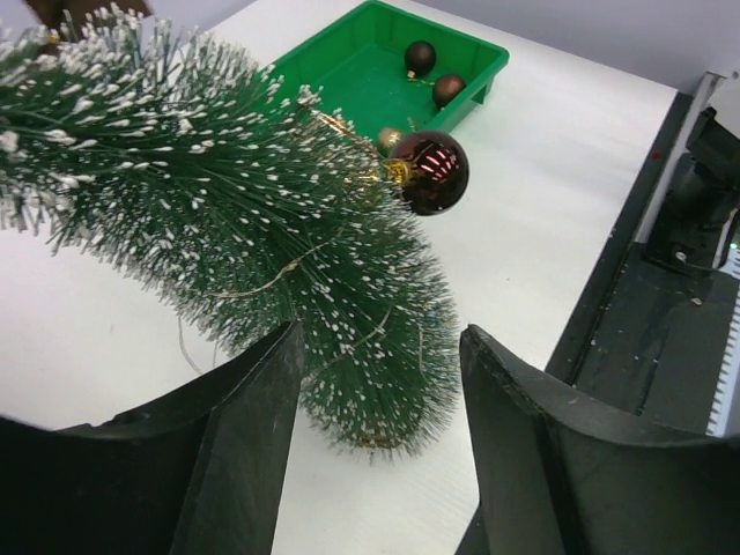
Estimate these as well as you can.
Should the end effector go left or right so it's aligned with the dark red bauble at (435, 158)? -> right
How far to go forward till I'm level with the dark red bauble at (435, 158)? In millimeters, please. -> 75
